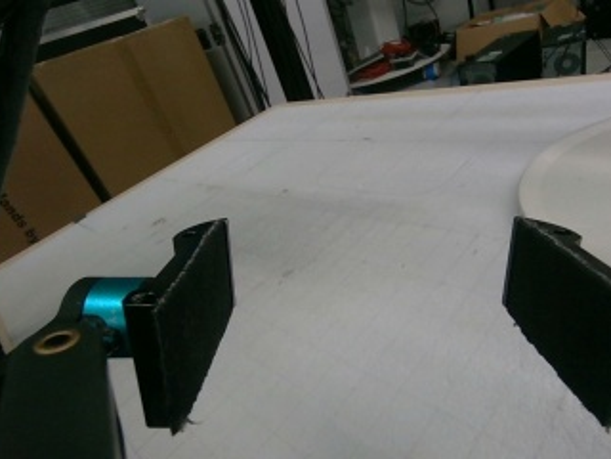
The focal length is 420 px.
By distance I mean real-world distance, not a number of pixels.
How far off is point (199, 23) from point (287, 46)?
3.264 ft

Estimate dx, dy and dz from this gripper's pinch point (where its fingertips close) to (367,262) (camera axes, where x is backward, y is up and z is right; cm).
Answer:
(-16.4, -1.6, 2.7)

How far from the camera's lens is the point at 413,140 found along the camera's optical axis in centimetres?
41.9

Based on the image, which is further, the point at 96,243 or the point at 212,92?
the point at 212,92

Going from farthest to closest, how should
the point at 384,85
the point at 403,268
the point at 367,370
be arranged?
1. the point at 384,85
2. the point at 403,268
3. the point at 367,370

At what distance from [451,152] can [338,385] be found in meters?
0.249

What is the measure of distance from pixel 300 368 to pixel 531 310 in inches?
5.98

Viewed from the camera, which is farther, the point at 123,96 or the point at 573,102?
the point at 123,96

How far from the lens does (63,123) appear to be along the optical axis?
1.822 metres

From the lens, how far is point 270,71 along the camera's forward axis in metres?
1.560

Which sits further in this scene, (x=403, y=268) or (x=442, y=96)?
(x=442, y=96)

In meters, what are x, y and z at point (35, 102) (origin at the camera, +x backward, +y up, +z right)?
(-1.728, 0.516, -1.092)

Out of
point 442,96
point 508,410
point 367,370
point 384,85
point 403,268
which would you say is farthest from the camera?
point 384,85

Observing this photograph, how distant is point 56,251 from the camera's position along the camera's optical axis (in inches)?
20.49

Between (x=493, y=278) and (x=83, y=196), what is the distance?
198.5cm

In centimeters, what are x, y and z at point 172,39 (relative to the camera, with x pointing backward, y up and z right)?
(-210.4, 95.2, -66.1)

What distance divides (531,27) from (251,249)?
2.442 meters

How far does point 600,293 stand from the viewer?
0.224ft

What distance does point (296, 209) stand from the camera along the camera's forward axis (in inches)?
15.05

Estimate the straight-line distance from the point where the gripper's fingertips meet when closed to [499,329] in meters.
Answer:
0.122

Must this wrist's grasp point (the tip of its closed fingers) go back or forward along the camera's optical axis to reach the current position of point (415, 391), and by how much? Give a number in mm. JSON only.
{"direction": "forward", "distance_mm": 73}

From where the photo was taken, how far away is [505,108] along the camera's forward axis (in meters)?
0.408

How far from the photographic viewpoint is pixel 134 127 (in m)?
2.033

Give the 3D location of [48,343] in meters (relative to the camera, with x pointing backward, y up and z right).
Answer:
(-0.063, -0.017, -0.038)

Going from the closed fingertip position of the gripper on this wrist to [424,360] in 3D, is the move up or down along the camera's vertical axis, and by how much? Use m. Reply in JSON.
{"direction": "down", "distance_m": 0.056}

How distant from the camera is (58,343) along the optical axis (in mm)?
63

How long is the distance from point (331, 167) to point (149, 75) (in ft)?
6.306
